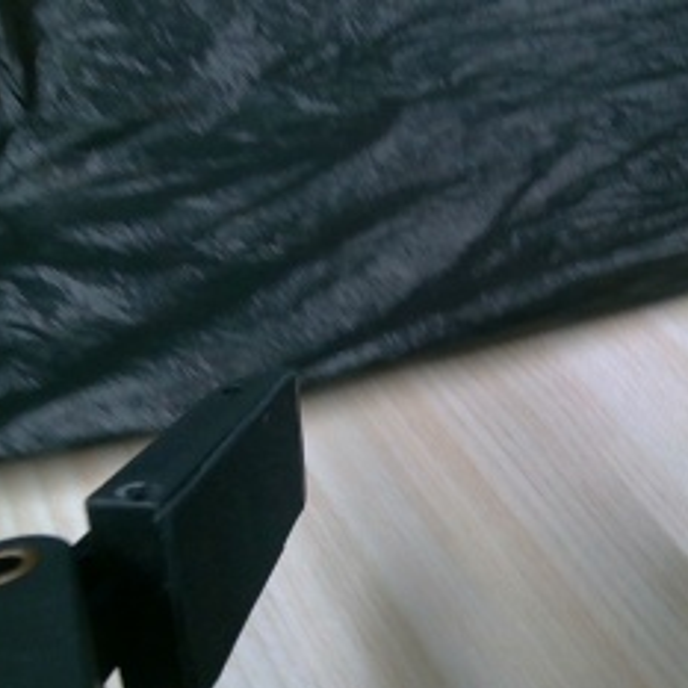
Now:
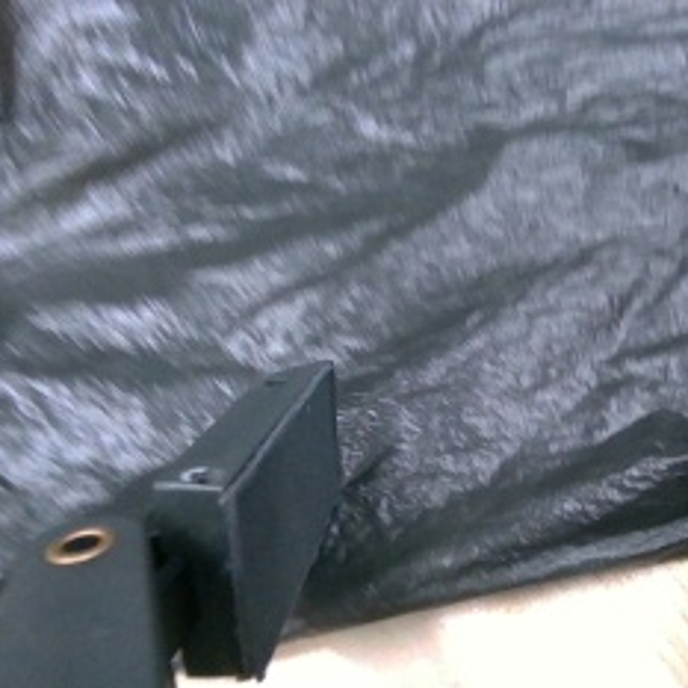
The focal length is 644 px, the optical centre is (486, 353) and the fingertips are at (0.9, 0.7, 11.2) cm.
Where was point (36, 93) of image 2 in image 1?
[52, 87]
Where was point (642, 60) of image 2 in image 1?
[508, 49]
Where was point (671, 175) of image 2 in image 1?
[525, 122]
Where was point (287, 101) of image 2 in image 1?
[242, 89]
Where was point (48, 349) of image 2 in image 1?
[67, 252]
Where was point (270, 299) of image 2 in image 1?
[229, 215]
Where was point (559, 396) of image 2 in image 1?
[439, 262]
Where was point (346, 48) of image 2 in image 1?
[287, 51]
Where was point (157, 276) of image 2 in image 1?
[146, 204]
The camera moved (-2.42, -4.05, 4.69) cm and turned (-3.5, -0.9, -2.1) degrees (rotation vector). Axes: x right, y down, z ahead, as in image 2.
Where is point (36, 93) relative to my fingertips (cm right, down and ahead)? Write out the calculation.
Match in image 1: (52, 87)
Lens distortion: small
Without the rotation = (52, 87) rotated by (3.5, 0.9, 2.1) degrees = (65, 27)
Disparity in y = 27 − 93 = -66 px
Pixels from centre = 27 − 353 = -326 px
Depth = (focal length × move down − pixels from centre × move ahead) / disparity = (644 × (-4.05) − (-326) × 4.69) / (-66) = (-2608.2 − (-1528.94)) / (-66) = -1079.26 / (-66) = 16.4 cm
Right of the camera ≈ -11.6 cm
Down from the camera ≈ -6.7 cm
From the fingertips = (right, down, depth) − fingertips = (-11.6, -6.7, 16.4) − (0.9, 0.7, 11.2) = (-12.5, -7.4, 5.2) cm
Between the fingers? no
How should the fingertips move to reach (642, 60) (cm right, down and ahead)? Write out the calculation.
Match in image 1: (508, 49)
Lens distortion: small
Without the rotation = (508, 49) rotated by (3.5, 0.9, 2.1) degrees = (531, 0)
Disparity in x = 531 − 642 = -111 px
Pixels from centre = 531 − 486 = 45 px
Depth = (focal length × move right − pixels from centre × move ahead) / disparity = (644 × (-2.42) − 45 × 4.69) / (-111) = (-1558.48 − 211.05) / (-111) = -1769.53 / (-111) = 15.9 cm
Right of the camera = (x − centre x) × depth / focal length = (642 − 486) × 15.9 / 644 = 3.9 cm
Down from the camera = (y − centre y) × depth / focal length = (60 − 353) × 15.9 / 644 = -7.2 cm
From the fingertips = (right, down, depth) − fingertips = (3.9, -7.2, 15.9) − (0.9, 0.7, 11.2) = (3.0, -7.9, 4.7) cm
Between the fingers? no
